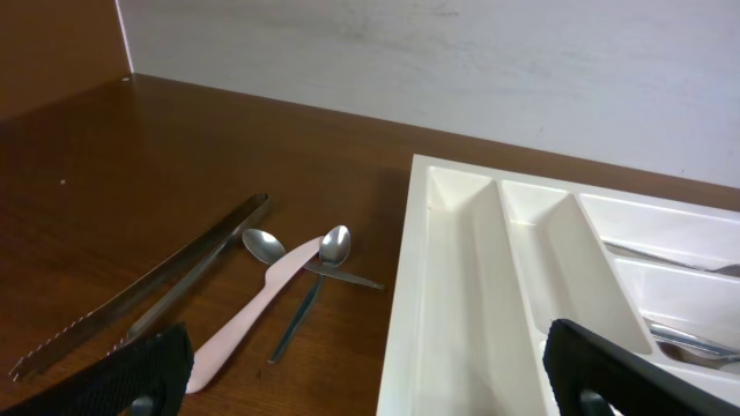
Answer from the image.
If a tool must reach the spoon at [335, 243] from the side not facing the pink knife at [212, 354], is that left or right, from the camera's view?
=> Right.
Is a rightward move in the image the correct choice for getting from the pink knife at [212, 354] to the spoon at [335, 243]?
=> Yes.
